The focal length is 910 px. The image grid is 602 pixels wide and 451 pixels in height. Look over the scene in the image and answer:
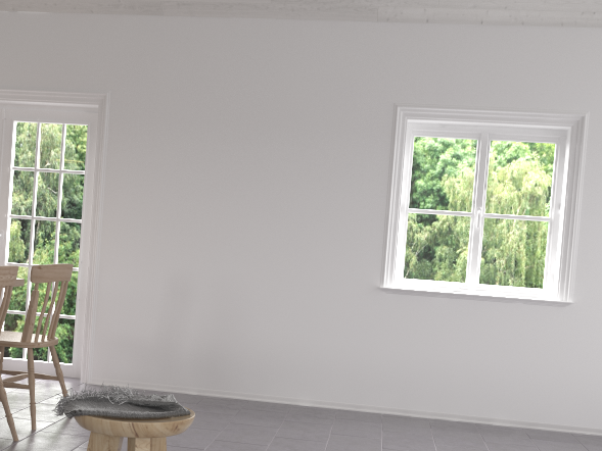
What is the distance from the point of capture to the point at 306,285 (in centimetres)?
624

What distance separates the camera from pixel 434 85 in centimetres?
620

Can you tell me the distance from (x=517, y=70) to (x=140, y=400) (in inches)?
155

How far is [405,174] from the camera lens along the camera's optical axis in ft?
20.9

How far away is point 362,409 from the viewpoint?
20.3 ft

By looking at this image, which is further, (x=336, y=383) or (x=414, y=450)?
(x=336, y=383)

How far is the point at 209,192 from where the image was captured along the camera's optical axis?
6318mm

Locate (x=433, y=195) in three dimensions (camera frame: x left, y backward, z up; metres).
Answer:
(-0.91, -6.39, 0.20)

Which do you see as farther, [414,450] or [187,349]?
[187,349]

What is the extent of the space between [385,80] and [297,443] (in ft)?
8.47

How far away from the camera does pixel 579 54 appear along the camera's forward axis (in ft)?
20.1

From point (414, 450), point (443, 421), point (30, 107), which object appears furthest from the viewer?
point (30, 107)

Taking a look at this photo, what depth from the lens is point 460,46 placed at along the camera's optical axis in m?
6.20

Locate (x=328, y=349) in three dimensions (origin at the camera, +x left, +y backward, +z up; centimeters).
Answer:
(-19, -621, -85)

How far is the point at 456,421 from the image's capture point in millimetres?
6087

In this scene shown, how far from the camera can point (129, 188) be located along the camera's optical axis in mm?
6371

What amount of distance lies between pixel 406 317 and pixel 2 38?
3.50m

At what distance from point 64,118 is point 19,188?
62 cm

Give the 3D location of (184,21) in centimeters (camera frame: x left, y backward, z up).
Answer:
(82, -637, 142)

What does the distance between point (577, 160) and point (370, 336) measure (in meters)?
1.77

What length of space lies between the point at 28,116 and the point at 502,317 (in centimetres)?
369

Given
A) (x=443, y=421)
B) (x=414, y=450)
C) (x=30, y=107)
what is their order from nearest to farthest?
(x=414, y=450) → (x=443, y=421) → (x=30, y=107)
